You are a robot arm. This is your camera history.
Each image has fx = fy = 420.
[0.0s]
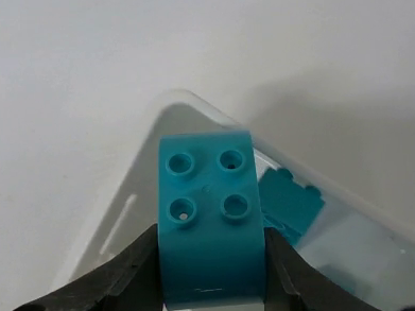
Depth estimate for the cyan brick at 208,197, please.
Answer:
about 5.2 inches
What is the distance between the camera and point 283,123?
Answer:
about 9.9 inches
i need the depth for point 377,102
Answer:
about 9.2 inches
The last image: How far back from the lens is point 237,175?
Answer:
about 5.3 inches
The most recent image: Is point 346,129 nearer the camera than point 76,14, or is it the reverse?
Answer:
point 346,129
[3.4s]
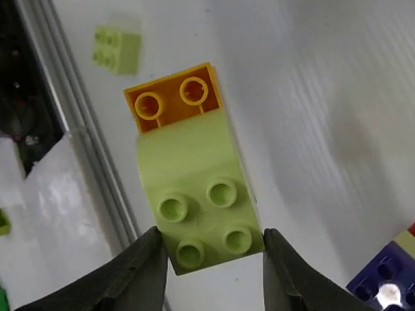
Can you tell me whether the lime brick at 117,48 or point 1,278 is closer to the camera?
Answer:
the lime brick at 117,48
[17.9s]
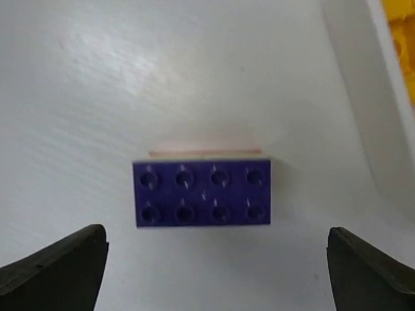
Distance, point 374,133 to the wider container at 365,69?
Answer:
about 1.5 inches
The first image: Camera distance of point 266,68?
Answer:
about 10.0 inches
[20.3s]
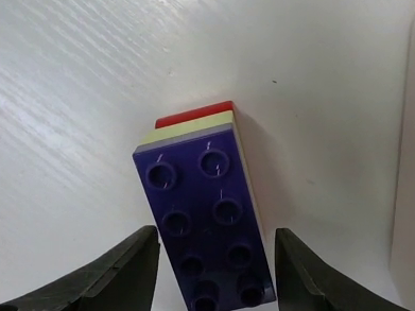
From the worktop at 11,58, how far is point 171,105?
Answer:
about 2.5 inches
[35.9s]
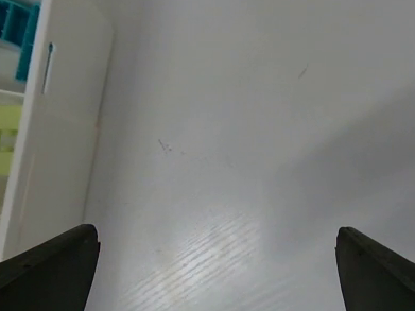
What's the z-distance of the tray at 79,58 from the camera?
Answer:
about 12.3 inches
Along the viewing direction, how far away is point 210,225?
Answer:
about 12.6 inches
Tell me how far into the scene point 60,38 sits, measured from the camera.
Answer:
about 11.2 inches
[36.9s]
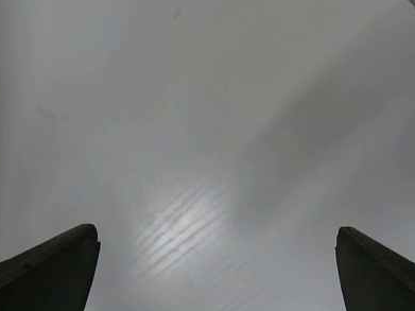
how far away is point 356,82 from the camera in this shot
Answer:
about 10.6 inches
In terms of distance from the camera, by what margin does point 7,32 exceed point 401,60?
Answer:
about 2.3 inches
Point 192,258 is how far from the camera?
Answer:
about 11.5 inches
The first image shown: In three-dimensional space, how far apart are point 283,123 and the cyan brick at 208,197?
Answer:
about 5.2 inches
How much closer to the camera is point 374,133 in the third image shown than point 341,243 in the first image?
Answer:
1.6 inches
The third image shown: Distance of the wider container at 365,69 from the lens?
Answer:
about 6.8 inches
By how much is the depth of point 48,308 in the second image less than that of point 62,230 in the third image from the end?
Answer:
4.4 inches
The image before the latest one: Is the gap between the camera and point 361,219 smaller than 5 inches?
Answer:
no
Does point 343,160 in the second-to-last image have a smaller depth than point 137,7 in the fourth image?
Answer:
no
